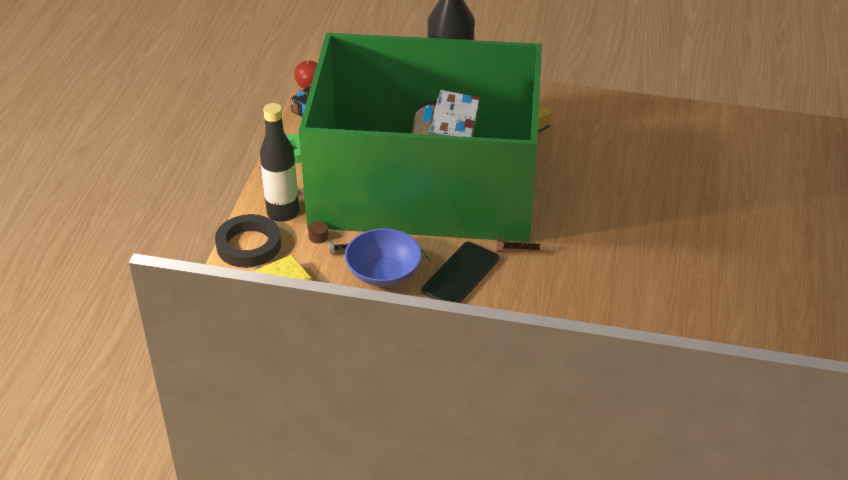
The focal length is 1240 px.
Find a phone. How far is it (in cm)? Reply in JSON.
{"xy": [460, 273], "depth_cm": 213.6}
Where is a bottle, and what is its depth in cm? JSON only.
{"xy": [278, 168], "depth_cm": 216.5}
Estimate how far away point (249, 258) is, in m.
2.145
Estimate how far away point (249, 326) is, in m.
1.894
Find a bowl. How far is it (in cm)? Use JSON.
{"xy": [383, 257], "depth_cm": 217.1}
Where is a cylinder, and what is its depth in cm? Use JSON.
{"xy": [318, 232], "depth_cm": 219.3}
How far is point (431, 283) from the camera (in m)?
2.118
